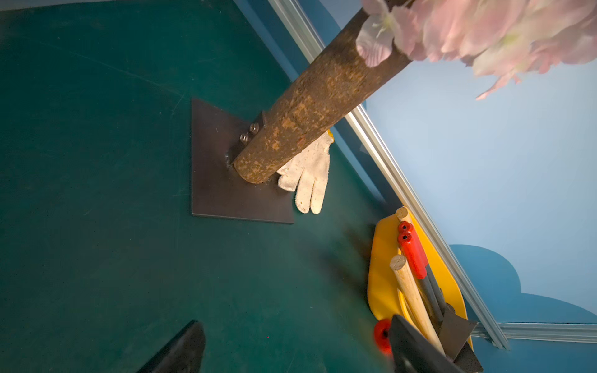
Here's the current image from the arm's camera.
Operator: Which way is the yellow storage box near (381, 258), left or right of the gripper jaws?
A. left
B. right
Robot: B. right
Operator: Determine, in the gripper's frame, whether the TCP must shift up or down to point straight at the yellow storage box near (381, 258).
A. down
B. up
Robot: A. down
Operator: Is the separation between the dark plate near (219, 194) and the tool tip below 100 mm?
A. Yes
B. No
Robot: B. No
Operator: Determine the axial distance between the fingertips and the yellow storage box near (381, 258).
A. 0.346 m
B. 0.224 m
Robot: B. 0.224 m
